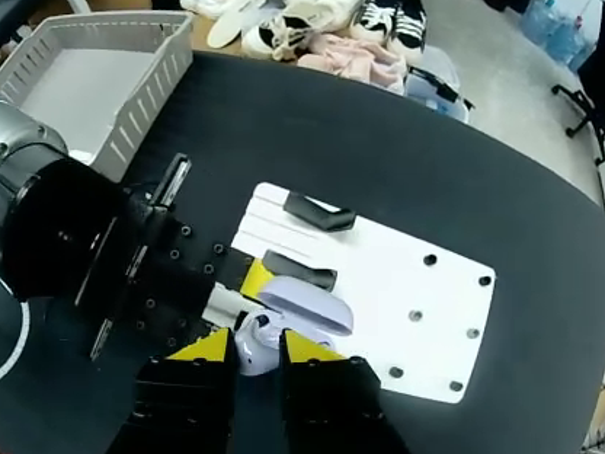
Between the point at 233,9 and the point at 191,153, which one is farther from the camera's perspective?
the point at 233,9

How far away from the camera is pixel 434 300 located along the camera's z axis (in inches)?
11.88

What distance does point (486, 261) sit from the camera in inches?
12.89

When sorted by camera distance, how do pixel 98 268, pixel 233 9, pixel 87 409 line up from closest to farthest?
pixel 98 268
pixel 87 409
pixel 233 9

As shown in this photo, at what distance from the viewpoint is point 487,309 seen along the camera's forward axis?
30.4 centimetres

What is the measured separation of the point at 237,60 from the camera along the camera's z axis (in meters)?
0.382

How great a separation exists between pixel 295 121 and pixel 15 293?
0.334 metres

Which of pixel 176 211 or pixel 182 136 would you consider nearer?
pixel 176 211

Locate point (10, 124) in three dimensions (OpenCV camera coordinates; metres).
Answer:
(-0.186, -0.067, 0.123)

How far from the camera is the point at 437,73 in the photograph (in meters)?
1.362

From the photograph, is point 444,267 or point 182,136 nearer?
point 444,267

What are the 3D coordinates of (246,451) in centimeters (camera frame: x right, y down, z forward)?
(-4.8, 23.3, 25.1)

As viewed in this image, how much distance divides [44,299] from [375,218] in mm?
405

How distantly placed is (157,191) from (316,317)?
10.8 centimetres

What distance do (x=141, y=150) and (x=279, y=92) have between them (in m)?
0.191

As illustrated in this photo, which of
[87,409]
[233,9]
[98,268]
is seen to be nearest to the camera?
[98,268]

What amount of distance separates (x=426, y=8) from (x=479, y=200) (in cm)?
209.2

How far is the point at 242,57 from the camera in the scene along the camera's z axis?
0.386 metres

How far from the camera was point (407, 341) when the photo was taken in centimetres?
28.8

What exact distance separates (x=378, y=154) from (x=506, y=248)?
0.209 metres

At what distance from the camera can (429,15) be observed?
1.614m

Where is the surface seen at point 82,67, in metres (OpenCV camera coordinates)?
(-0.363, -0.272, 0.367)

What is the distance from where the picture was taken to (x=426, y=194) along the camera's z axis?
34.4cm
